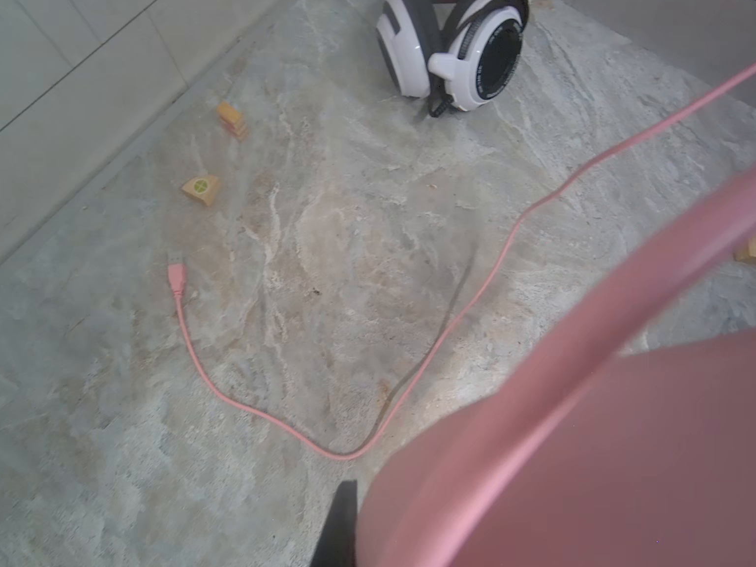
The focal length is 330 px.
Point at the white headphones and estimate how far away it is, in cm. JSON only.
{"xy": [464, 58], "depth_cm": 33.7}
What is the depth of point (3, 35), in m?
0.283
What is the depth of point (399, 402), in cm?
32.3
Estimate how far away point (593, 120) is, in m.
0.409
